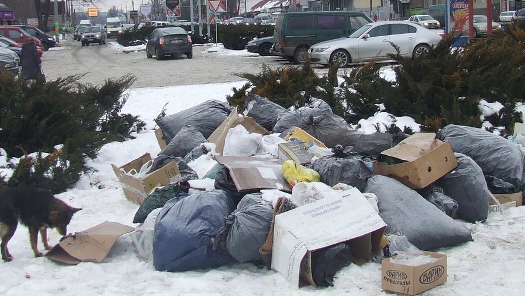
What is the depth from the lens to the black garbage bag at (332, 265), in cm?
420.3
